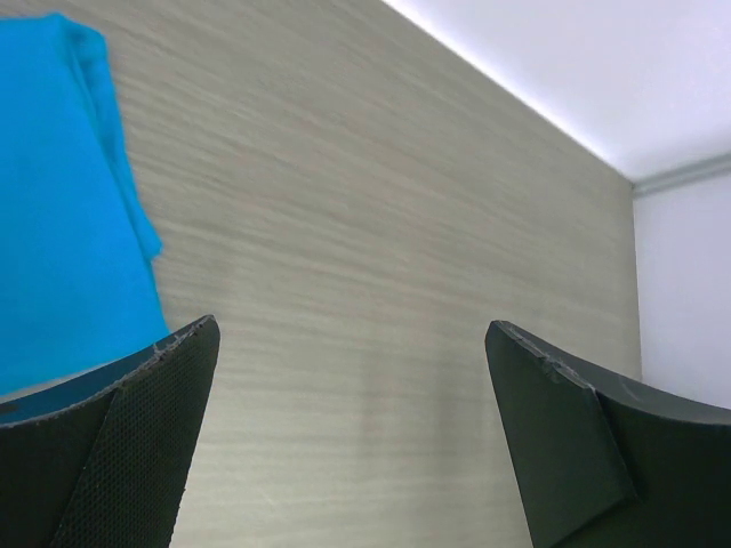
The 3D distance between pixel 133,195 and pixel 57,344 comes to 0.106m.
The camera depth at pixel 297,524 is 0.346m.
distance from pixel 297,524 to pixel 46,255 is roughly 0.262m
